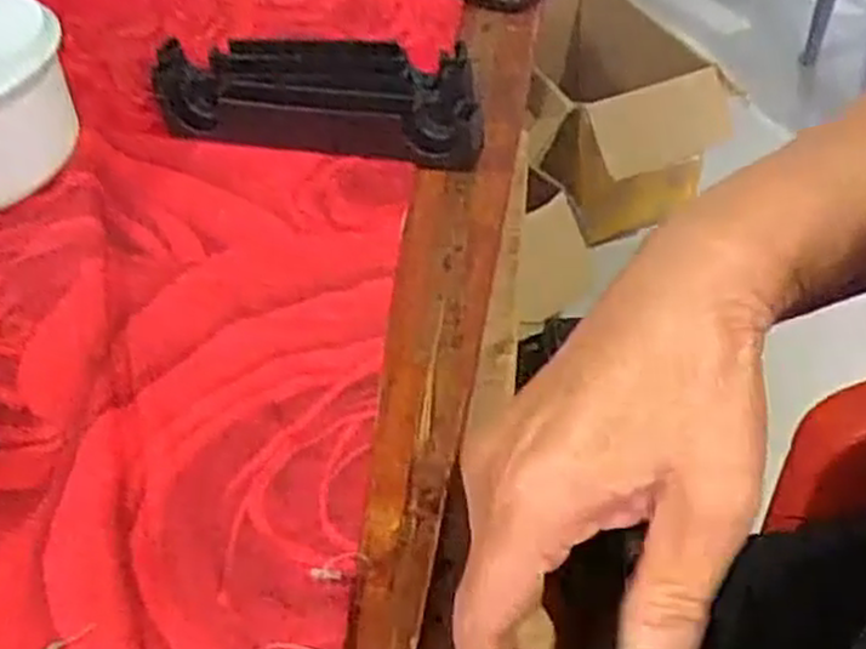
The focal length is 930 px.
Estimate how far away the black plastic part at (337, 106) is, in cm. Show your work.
Edges: (156, 100), (478, 108)
Physical span ≈ 19.7 cm
Apparent span = √((478 − 156)² + (108 − 100)²) = 322 px
Depth = focal length × physical span / apparent span = 930 × 19.7 / 322 = 56.9 cm
